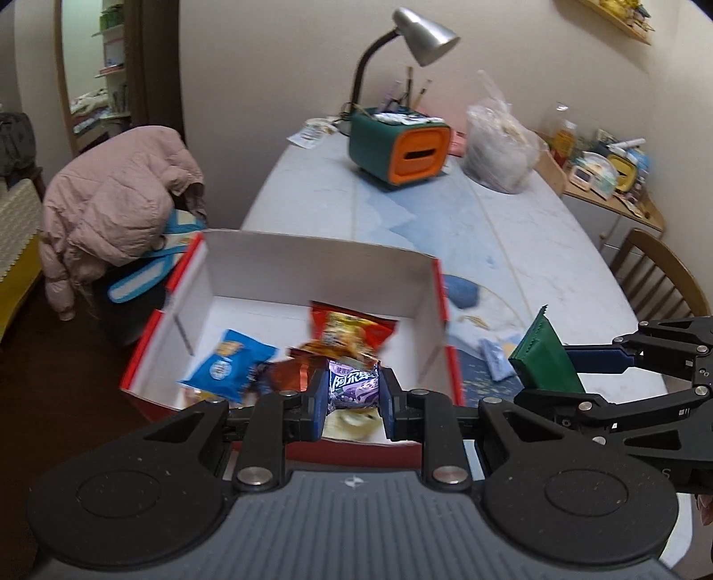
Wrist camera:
the small purple packet at x=351, y=386 depth value: 141 mm
the dark green packet at x=543, y=357 z-depth: 170 mm
larger camera distance the green-and-orange organiser at x=398, y=145 or the point at x=145, y=214: the point at x=145, y=214
depth at the point at x=330, y=68: 893 mm
depth to the pink jacket at x=116, y=209: 688 mm
larger camera distance the point at x=89, y=229 or the point at x=240, y=171: the point at x=240, y=171
closer: the point at x=251, y=57 or the grey desk lamp at x=424, y=33: the grey desk lamp at x=424, y=33
